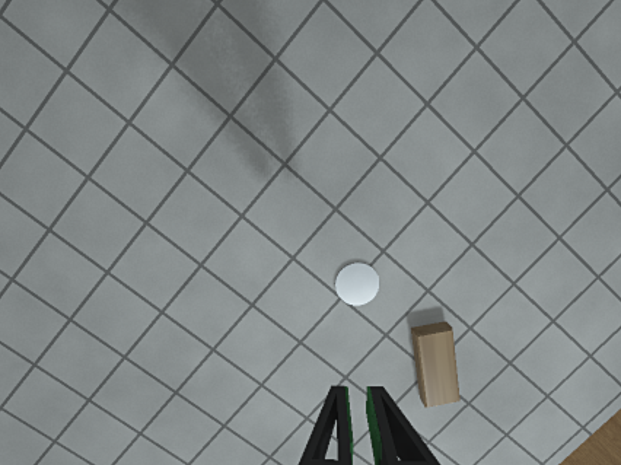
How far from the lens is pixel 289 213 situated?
0.161 metres

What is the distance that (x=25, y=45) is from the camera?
0.150 meters

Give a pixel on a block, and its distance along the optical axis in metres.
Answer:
[436, 363], 0.162 metres

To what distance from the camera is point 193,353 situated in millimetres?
171

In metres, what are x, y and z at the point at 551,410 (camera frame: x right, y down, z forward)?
(0.147, 0.109, 0.178)

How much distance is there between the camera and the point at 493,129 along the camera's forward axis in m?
0.156

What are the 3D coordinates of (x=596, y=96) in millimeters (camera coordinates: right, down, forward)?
(145, -68, 154)

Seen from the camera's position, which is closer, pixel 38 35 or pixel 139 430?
pixel 38 35

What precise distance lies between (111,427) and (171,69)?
0.646 ft

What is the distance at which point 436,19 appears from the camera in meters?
0.149

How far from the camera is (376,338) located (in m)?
0.170

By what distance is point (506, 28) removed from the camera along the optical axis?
15.0cm

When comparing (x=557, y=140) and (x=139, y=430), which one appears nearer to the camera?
(x=557, y=140)

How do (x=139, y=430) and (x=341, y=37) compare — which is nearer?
(x=341, y=37)

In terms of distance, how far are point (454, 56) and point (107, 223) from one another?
19.1cm

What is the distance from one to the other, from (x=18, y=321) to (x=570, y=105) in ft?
1.008

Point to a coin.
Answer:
(356,283)

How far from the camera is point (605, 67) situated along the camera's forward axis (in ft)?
0.499

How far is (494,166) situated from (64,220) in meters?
0.221
